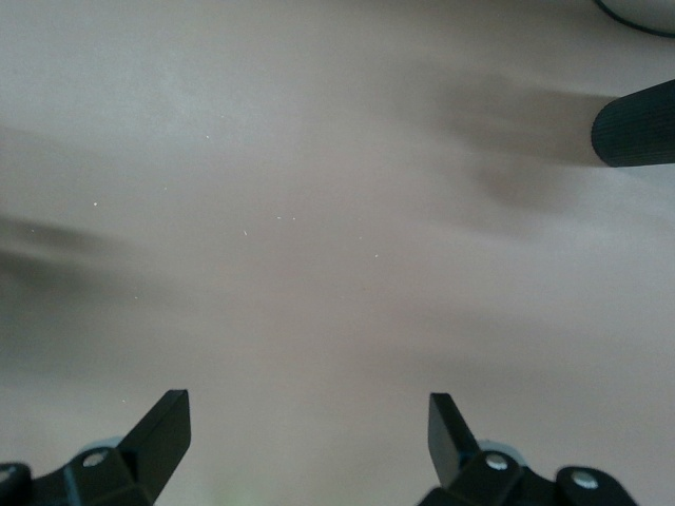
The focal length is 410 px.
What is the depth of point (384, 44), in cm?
54.8
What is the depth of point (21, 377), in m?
0.624
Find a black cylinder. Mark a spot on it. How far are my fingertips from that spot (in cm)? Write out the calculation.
Where the fingertips would meet: pixel (313, 403), depth: about 16.4 cm
Black cylinder: pixel (634, 129), depth: about 46.1 cm
Forward = object depth - fingertip depth = 46.1 - 16.4 = 29.7 cm
Right of the fingertips: about 34.7 cm
Down from the fingertips: about -20.3 cm
Distance = sqrt(forward^2 + right^2 + down^2) = sqrt(29.7^2 + 34.7^2 + (-20.3)^2) = 50.0 cm
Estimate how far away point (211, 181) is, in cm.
57.7
